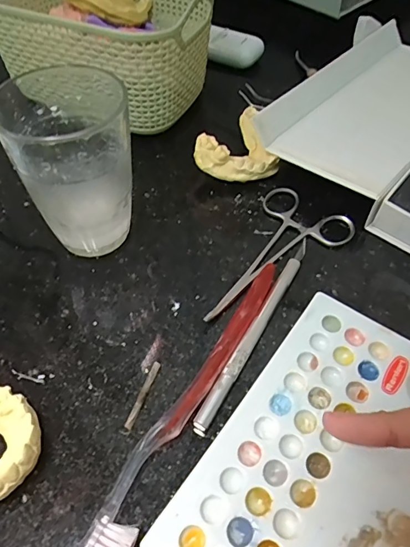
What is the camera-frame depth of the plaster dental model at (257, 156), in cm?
31.1
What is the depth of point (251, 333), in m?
0.234
